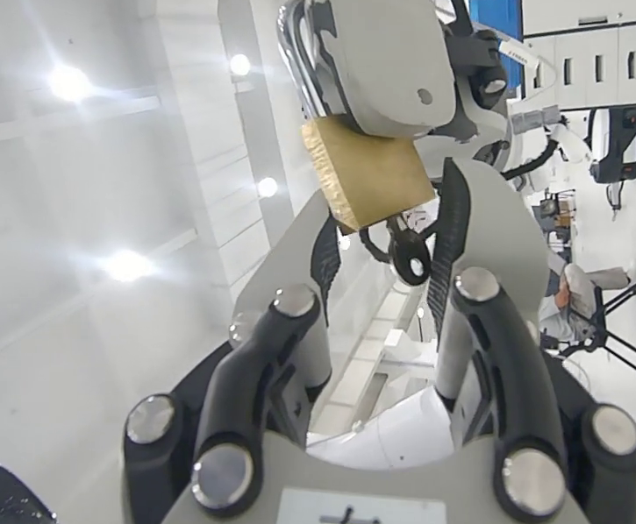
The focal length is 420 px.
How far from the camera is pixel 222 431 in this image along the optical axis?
0.235 feet

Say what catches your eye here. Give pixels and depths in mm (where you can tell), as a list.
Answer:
- steel shackle (296, 52): 109 mm
- key (410, 257)
- lock (371, 180): 112 mm

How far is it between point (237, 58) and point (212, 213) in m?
1.617

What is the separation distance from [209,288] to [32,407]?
1636mm

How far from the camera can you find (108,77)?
3246mm

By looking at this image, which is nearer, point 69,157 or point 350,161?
point 350,161

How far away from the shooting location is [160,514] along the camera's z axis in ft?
0.233

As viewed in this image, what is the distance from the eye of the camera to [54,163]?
3.073 metres

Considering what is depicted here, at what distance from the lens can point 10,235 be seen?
9.629 ft

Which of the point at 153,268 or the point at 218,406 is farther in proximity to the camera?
the point at 153,268

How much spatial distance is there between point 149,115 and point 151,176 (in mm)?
522

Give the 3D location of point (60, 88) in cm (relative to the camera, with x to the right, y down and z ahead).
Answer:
(-185.2, -124.7, 300.9)

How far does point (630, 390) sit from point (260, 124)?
170.80 inches

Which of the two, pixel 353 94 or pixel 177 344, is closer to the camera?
pixel 353 94

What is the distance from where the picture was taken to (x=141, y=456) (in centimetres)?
7.6

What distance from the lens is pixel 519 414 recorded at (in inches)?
2.60

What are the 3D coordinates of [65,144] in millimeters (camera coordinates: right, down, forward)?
(-1823, -853, 3098)

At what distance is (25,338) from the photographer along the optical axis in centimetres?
309.3
